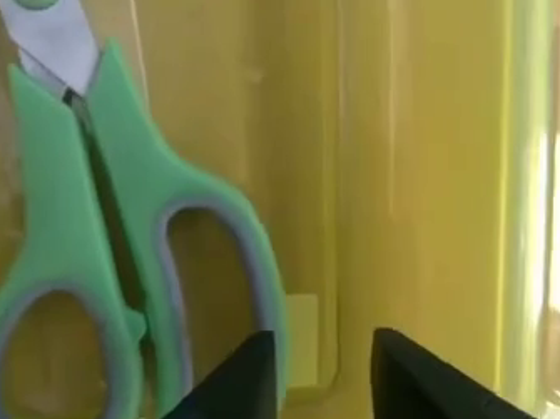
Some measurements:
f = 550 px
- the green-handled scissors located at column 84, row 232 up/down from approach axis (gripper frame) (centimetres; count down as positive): -1.7
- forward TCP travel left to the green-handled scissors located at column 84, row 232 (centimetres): 2.4
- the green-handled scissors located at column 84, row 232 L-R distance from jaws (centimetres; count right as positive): -5.3
